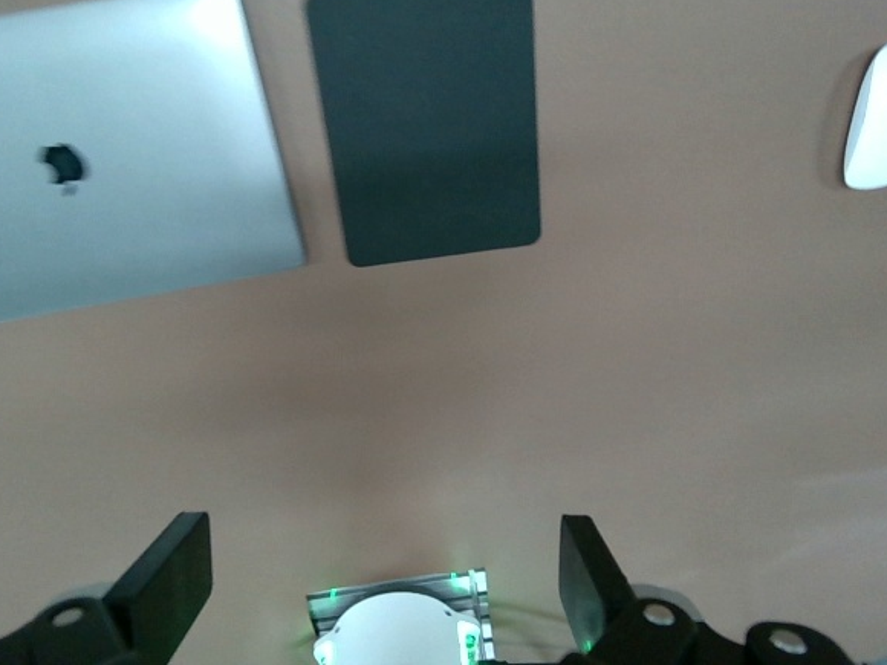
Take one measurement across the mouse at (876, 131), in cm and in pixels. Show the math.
Physical span ≈ 11.0 cm
Endpoints: (876, 54), (876, 188)
Span in pixels = 188 - 54 = 134 px
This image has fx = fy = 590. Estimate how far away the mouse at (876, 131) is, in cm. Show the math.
Distance from the camera = focal length × physical span / span in pixels = 590 × 11.0 / 134 = 48.4 cm
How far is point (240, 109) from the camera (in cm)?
42.5
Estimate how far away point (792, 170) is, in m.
0.492
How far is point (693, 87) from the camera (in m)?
0.458
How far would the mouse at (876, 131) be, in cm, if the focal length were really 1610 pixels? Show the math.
Distance from the camera = focal length × physical span / span in pixels = 1610 × 11.0 / 134 = 132.2 cm
